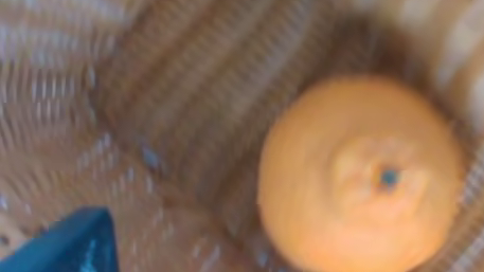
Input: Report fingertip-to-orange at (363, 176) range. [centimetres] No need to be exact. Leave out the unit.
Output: 13
